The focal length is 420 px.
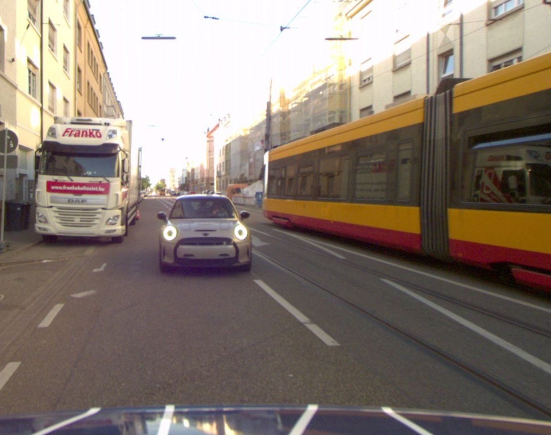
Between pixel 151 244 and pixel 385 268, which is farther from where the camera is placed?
pixel 151 244

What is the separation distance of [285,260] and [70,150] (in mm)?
6292

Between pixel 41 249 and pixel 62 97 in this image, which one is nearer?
pixel 41 249

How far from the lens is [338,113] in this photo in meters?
32.6

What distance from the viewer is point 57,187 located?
10253mm

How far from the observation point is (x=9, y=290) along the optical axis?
6310mm

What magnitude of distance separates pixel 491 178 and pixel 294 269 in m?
3.71

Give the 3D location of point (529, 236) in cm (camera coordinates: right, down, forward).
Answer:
(317, 22, 662)

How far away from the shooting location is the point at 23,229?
1340 centimetres

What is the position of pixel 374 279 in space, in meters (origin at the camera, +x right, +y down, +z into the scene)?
(1.63, 1.11, 8.46)

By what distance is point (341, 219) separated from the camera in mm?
11903

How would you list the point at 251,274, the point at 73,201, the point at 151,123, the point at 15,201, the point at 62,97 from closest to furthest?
the point at 251,274, the point at 73,201, the point at 15,201, the point at 62,97, the point at 151,123

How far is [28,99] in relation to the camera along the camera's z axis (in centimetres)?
1547

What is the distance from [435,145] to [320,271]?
308 cm

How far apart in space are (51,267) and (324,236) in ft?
31.9

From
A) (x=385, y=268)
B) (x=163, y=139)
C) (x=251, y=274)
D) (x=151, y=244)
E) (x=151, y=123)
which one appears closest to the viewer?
(x=251, y=274)

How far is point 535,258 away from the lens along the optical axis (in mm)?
6556

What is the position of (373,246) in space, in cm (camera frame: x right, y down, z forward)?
(204, 64, 1053)

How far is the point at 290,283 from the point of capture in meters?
7.69

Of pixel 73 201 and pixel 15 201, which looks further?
pixel 15 201

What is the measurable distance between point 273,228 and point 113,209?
875 cm

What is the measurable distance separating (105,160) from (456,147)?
804 cm

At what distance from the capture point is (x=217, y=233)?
7618 mm
